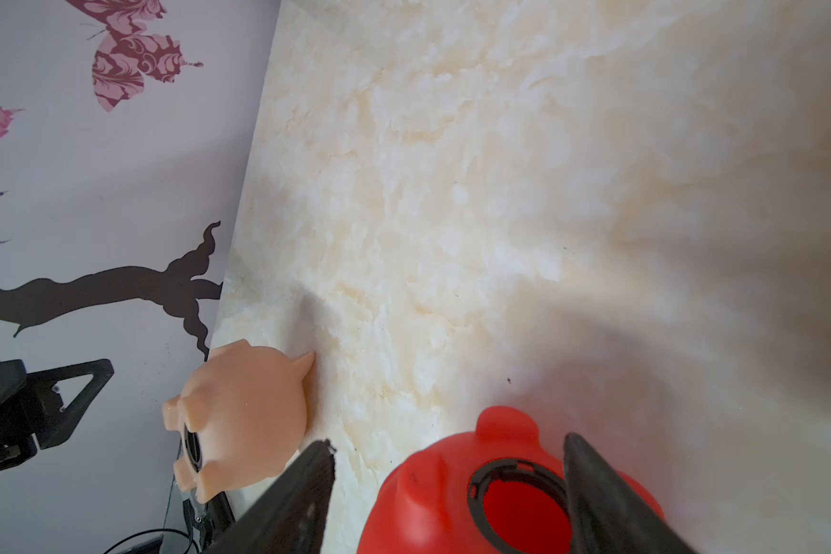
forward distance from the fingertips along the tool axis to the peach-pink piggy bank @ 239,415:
12 cm
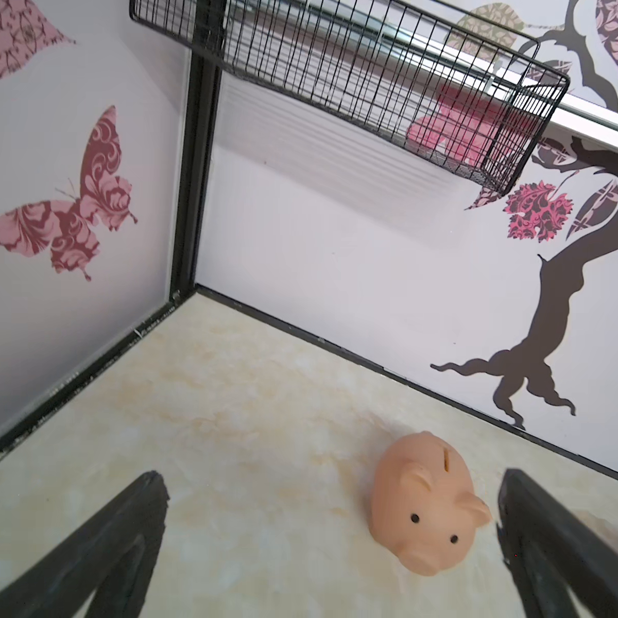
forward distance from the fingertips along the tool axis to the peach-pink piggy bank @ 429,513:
13 cm
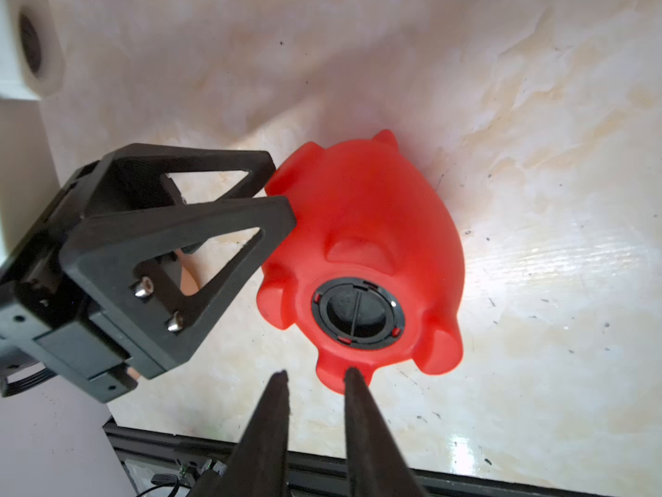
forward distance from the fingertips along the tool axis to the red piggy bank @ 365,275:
5 cm
